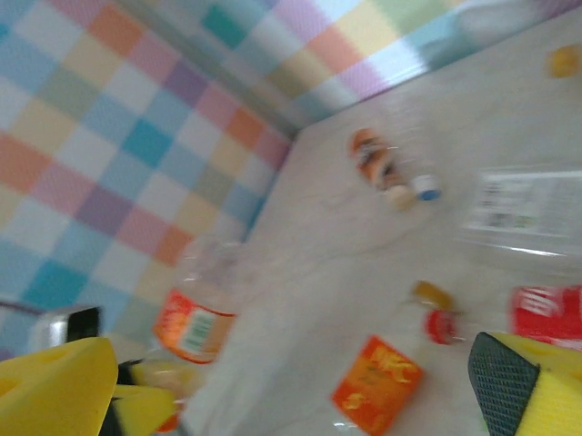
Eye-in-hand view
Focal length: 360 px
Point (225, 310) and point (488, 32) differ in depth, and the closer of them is point (225, 310).
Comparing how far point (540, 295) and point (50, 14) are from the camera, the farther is point (50, 14).
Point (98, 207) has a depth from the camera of 29in.
